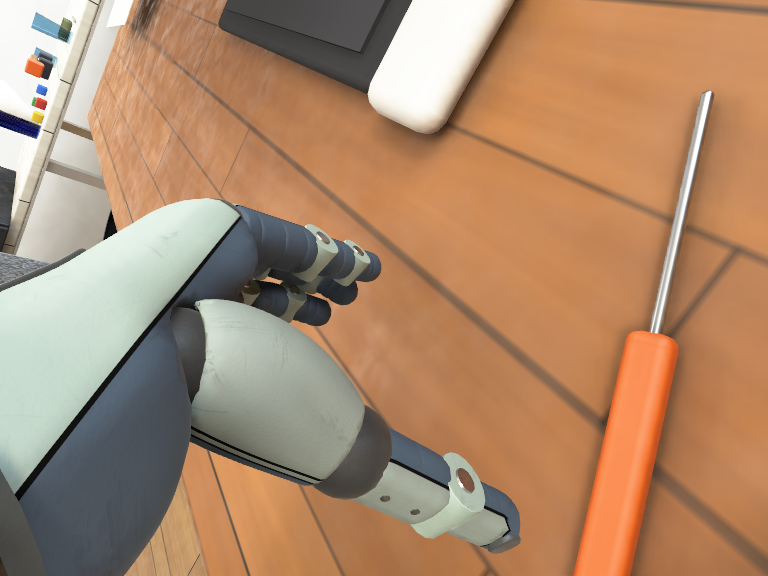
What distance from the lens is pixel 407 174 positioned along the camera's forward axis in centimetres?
34.1

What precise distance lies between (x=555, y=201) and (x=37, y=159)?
2.656 meters

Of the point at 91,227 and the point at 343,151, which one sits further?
the point at 91,227

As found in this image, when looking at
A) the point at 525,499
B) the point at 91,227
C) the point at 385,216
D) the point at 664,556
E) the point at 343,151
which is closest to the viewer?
the point at 664,556

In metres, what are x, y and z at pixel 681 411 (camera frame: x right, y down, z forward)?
(0.117, 0.048, 0.189)

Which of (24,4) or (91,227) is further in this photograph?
(91,227)

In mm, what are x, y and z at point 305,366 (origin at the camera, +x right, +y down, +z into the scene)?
(-14, 14, 84)

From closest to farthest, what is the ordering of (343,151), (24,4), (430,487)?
(430,487), (343,151), (24,4)

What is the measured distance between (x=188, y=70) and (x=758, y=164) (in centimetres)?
84.6

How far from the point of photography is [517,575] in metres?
0.221

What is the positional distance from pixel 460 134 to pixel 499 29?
70 millimetres

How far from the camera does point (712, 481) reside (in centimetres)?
17.7

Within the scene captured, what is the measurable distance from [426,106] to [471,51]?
0.137 feet

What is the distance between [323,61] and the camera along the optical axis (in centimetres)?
43.2

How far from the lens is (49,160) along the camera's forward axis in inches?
89.94

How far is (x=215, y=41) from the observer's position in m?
0.739

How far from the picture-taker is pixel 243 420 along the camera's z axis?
0.077 metres

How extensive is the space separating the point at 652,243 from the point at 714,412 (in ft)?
0.240

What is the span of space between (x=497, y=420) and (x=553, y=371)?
3.9 centimetres

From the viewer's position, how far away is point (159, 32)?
1046 mm

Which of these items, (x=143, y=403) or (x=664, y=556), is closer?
(x=143, y=403)

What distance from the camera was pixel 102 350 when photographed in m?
0.063

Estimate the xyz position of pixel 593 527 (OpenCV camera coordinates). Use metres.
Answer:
(0.082, 0.094, 0.189)
